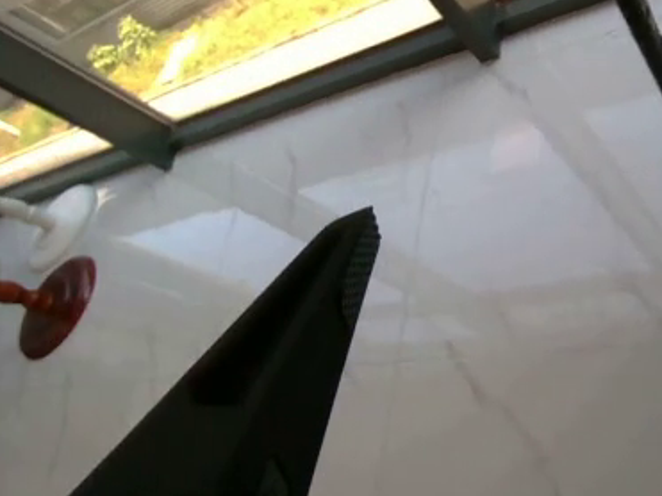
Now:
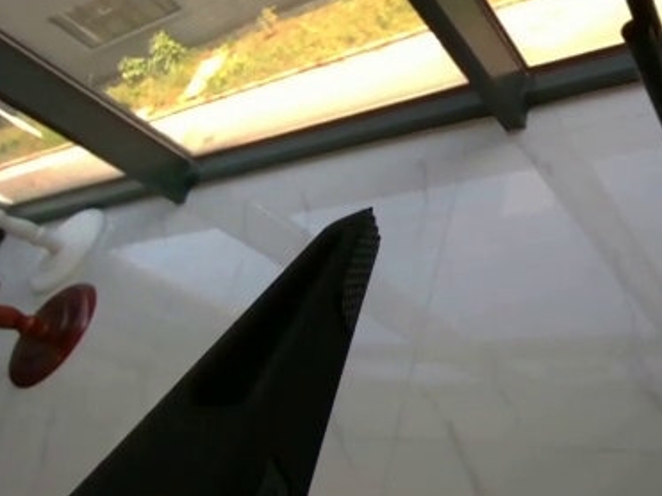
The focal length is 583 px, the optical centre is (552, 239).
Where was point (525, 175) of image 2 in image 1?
[502, 105]
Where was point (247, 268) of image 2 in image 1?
[237, 230]
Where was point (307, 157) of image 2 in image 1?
[285, 113]
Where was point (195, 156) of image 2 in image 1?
[176, 121]
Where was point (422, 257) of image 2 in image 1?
[408, 197]
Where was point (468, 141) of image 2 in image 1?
[446, 79]
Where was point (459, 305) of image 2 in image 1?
[449, 239]
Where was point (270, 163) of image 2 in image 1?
[247, 122]
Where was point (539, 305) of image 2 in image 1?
[529, 230]
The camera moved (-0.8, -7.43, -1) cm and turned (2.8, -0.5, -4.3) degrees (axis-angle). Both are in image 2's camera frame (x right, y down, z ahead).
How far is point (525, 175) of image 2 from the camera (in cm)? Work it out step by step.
Match in image 1: (502, 105)
Lens distortion: small
With the camera's turn undone = (502, 105) rotated by (-2.8, 0.5, 4.3) degrees = (517, 132)
Shift in y = 132 − 175 = -43 px
Pixels from centre = 132 − 239 = -107 px
Depth = (focal length × move down − pixels from centre × move ahead) / shift = (583 × (-7.43) − (-107) × (-1)) / (-43) = (-4331.69 − 107) / (-43) = -4438.69 / (-43) = 103.2 cm
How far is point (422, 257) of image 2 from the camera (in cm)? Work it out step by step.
Match in image 1: (408, 197)
Lens distortion: small
With the camera's turn undone = (408, 197) rotated by (-2.8, 0.5, 4.3) degrees = (416, 215)
Shift in y = 215 − 257 = -42 px
Pixels from centre = 215 − 239 = -24 px
Depth = (focal length × move down − pixels from centre × move ahead) / shift = (583 × (-7.43) − (-24) × (-1)) / (-42) = (-4331.69 − 24) / (-42) = -4355.69 / (-42) = 103.7 cm
